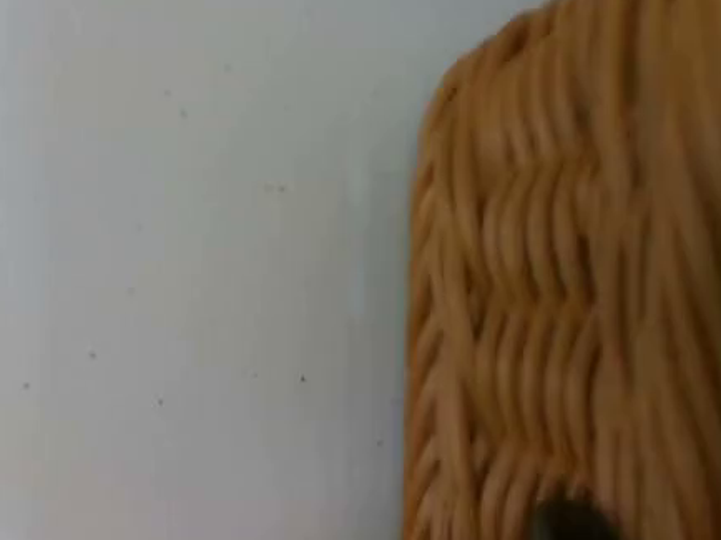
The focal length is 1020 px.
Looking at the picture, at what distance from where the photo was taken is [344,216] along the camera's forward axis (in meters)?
0.167

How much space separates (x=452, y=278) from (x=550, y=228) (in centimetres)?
2.2

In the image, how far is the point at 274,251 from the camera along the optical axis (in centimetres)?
15.9

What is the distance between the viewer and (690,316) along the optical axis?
0.340 ft

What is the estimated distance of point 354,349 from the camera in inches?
6.55

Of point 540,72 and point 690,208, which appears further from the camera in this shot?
point 540,72

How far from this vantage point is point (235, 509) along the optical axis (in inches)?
6.07

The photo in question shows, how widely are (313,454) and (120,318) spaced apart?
39mm

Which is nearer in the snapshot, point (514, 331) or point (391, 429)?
point (514, 331)

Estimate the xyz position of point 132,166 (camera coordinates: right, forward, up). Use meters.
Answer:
(-0.032, 0.145, 0.015)

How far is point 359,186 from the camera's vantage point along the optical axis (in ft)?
0.552

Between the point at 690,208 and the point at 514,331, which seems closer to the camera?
the point at 690,208

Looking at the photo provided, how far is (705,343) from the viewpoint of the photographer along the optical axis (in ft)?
0.338

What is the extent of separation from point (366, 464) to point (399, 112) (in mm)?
59

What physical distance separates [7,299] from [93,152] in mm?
23

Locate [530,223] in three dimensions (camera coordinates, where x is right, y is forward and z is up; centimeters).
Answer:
(2.2, 13.1, 0.6)

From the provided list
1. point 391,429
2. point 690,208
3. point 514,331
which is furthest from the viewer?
point 391,429

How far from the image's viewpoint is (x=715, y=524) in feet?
0.326

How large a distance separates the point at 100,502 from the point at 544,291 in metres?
0.067

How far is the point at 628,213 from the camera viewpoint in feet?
0.362

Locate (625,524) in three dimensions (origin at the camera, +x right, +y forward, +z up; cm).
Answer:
(2.7, 10.5, -2.6)

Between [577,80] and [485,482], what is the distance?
54 mm

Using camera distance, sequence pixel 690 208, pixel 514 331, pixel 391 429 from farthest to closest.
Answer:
pixel 391 429, pixel 514 331, pixel 690 208
